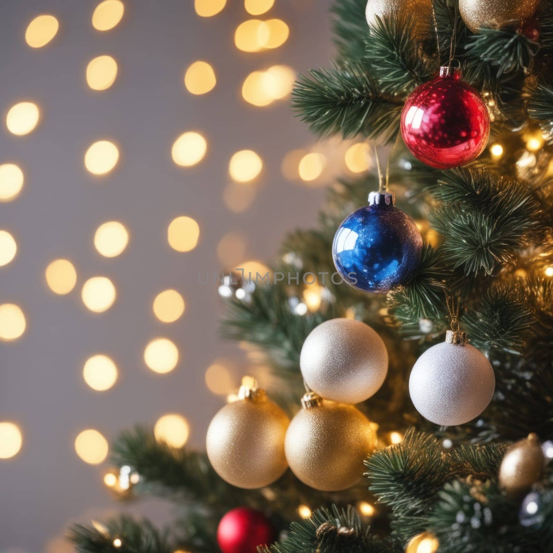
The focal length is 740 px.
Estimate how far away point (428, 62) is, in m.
0.509
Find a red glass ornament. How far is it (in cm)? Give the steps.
Position in the image: (446, 121)
Endpoints: (444, 67), (446, 168)
Apparent span = sqrt((446 - 444)^2 + (168 - 67)^2) = 101 px
Real span: about 6.5 cm
Distance = focal length * real span / apparent span = 740 * 6.5 / 101 = 47.6 cm
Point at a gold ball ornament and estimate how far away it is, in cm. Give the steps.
Position in the image: (249, 439)
Endpoints: (245, 488), (253, 383)
Apparent span = sqrt((253 - 245)^2 + (488 - 383)^2) = 105 px
Real span: about 8.0 cm
Distance = focal length * real span / apparent span = 740 * 8.0 / 105 = 56.4 cm
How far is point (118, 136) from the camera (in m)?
0.812
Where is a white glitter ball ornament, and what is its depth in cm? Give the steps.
Position in the image: (451, 382)
Endpoints: (436, 423), (466, 334)
Apparent span = sqrt((466 - 436)^2 + (423 - 334)^2) = 94 px
Real span: about 6.2 cm
Distance = focal length * real span / apparent span = 740 * 6.2 / 94 = 48.8 cm
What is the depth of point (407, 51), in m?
0.491
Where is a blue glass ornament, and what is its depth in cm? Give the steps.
Position in the image: (377, 246)
Endpoints: (364, 290), (392, 193)
Apparent span = sqrt((392 - 364)^2 + (290 - 193)^2) = 101 px
Real span: about 6.8 cm
Distance = focal length * real span / apparent span = 740 * 6.8 / 101 = 49.8 cm
